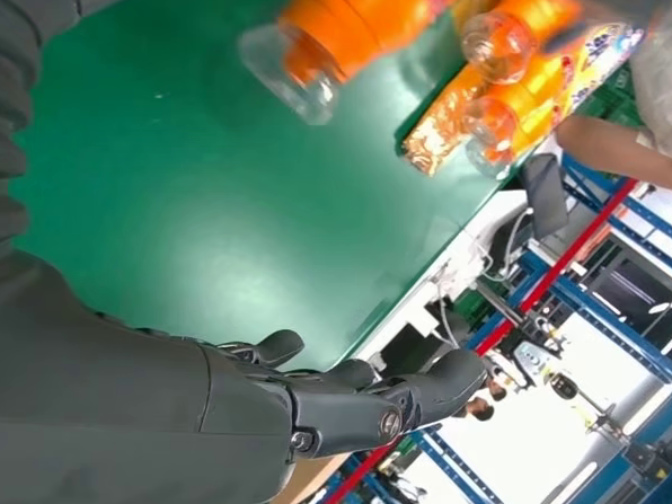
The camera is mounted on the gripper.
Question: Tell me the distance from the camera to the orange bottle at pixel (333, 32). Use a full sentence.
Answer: Seen from the camera, the orange bottle at pixel (333, 32) lies at a depth of 24.5 cm.

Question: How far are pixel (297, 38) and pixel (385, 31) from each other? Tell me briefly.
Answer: From pixel (297, 38) to pixel (385, 31) it is 4.6 cm.

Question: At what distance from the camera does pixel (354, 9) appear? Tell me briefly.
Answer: Along the camera's viewing axis, pixel (354, 9) is 24.1 cm out.

